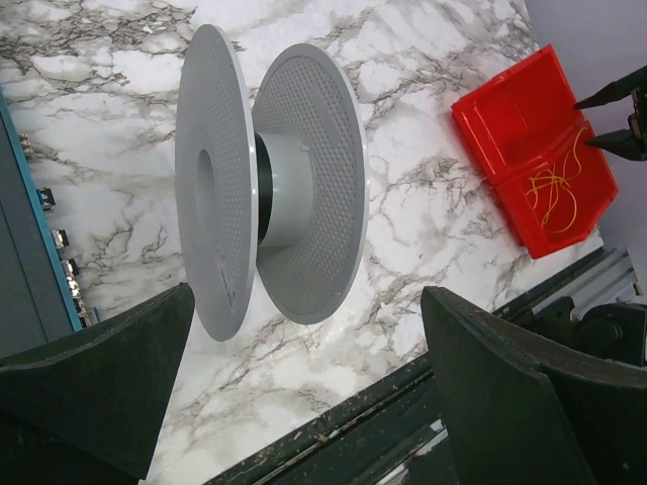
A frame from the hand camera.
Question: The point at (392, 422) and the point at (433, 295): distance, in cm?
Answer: The distance is about 33.8 cm.

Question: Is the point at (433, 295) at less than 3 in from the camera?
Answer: no

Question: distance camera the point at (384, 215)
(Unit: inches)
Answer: About 18.3 in.

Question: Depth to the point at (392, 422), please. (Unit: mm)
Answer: The camera is 430 mm from the point at (392, 422).

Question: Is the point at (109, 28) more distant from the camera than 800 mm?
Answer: no

